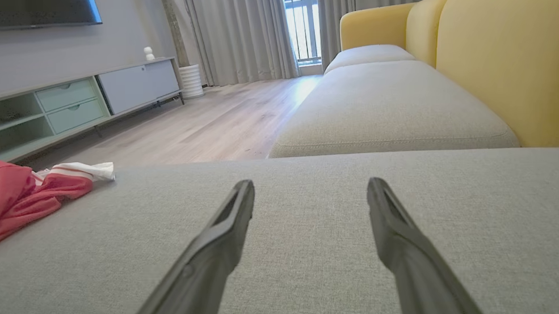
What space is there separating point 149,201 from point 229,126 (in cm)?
174.7

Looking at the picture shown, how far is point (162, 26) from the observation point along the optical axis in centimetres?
337.8

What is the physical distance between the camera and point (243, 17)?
3715mm

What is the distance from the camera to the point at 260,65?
3.90 metres

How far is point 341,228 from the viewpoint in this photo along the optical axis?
274mm

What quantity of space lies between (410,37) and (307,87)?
1.16m

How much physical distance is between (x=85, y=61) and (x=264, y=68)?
2.04m

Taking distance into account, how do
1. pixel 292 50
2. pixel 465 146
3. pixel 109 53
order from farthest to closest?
1. pixel 292 50
2. pixel 109 53
3. pixel 465 146

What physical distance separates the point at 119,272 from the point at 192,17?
4.21 m

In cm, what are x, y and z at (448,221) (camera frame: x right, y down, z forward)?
(16.4, 6.3, 25.5)

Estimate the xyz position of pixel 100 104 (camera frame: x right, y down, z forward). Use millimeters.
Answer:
(-1362, -399, 2253)

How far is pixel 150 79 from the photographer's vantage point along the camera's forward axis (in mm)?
2732

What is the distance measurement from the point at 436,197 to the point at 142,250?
12.77 inches

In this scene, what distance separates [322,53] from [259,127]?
2118mm

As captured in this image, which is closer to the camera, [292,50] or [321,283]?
[321,283]

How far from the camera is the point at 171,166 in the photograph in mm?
561

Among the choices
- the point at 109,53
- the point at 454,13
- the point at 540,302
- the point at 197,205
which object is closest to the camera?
the point at 540,302

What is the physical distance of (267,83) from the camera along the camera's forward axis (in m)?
3.75

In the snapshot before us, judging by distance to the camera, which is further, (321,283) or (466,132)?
(466,132)

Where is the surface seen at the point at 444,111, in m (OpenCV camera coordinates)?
(0.385, -0.108, 0.620)

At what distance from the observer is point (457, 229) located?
245 millimetres

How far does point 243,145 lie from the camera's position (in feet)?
5.60
